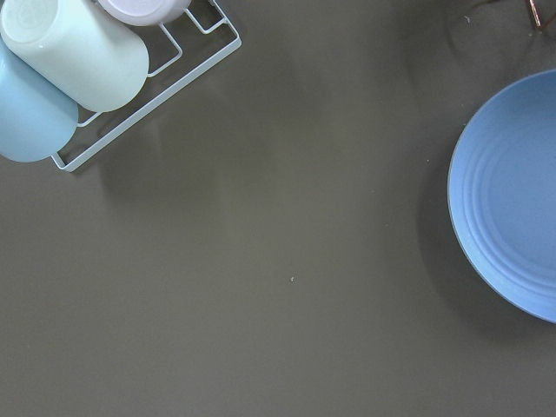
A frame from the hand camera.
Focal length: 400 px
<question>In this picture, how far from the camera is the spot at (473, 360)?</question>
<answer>~36.5 centimetres</answer>
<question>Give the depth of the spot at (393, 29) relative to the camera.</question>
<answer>~40.2 centimetres</answer>
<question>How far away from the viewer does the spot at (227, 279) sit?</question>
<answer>~39.6 centimetres</answer>
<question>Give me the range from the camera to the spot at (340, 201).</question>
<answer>~39.2 centimetres</answer>
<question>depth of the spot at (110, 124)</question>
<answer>~42.3 centimetres</answer>
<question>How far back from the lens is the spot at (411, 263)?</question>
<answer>~37.9 centimetres</answer>
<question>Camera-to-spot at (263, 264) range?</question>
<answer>~39.3 centimetres</answer>
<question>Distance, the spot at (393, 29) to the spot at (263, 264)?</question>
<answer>~26.6 centimetres</answer>
